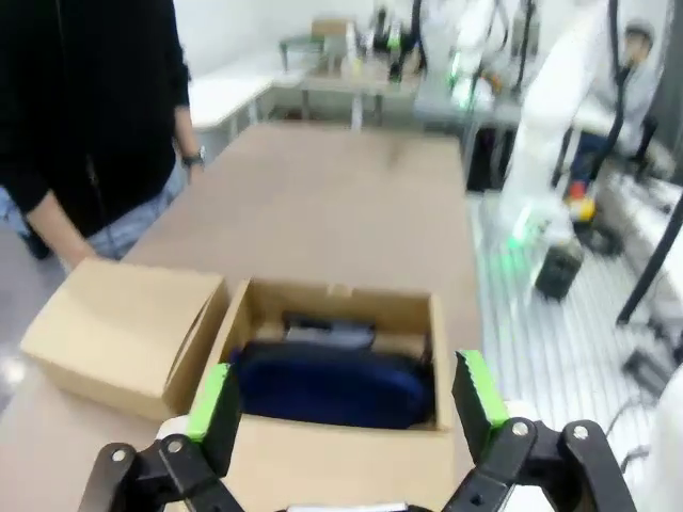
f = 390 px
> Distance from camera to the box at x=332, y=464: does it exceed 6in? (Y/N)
Y.
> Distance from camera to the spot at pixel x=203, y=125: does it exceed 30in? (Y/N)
Y.
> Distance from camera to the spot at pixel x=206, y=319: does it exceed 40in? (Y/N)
N.
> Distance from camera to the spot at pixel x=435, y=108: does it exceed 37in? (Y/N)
Y.
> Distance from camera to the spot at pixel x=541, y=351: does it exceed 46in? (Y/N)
N.
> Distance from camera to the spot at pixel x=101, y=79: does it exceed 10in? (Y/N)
Y.
